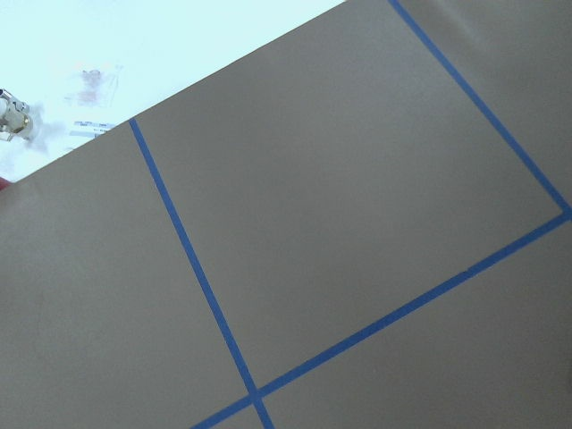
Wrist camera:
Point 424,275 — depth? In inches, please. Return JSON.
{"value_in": 18.4}
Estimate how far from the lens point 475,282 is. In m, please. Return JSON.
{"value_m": 0.457}
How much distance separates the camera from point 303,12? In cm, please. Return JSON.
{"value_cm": 69.5}
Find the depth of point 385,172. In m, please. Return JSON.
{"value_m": 0.510}
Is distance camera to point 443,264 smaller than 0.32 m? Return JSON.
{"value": false}
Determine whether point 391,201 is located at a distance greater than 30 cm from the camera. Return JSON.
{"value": true}
